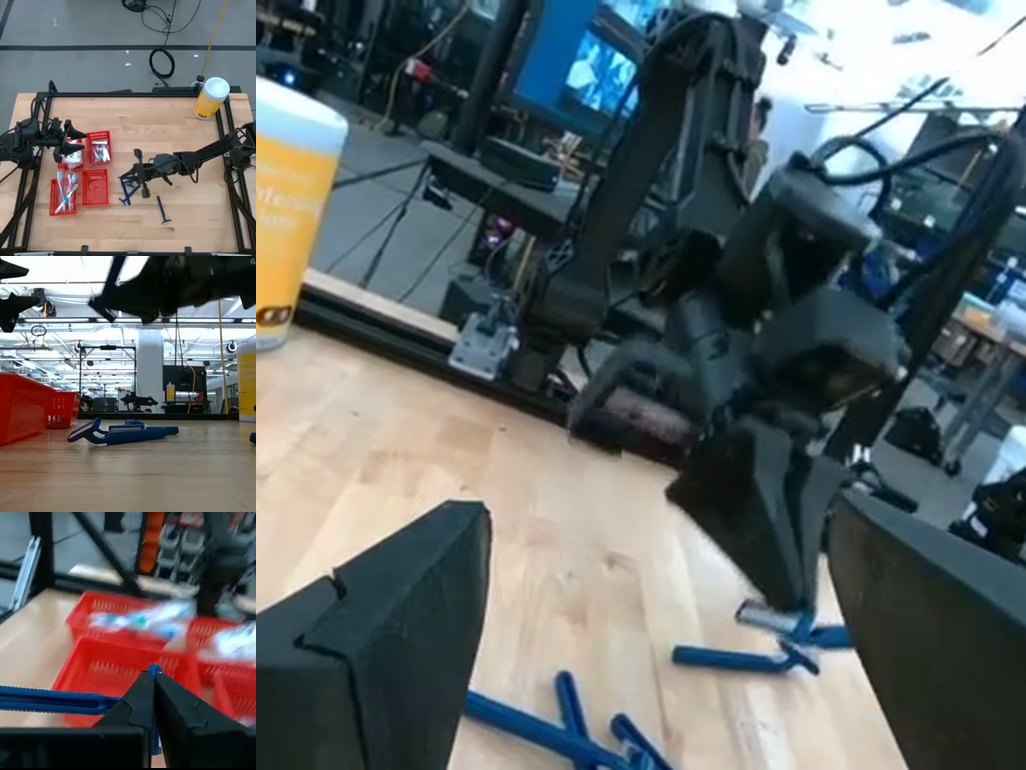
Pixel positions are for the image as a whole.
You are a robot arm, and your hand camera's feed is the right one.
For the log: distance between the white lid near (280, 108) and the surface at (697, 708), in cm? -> About 53.1 cm apart.
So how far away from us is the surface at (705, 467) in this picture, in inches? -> Looks like 12.3 in.
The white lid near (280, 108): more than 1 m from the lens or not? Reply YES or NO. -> NO
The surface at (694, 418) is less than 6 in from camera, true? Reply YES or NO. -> NO
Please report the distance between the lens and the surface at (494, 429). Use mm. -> Close to 664 mm.
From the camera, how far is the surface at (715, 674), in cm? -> That's 47.8 cm.
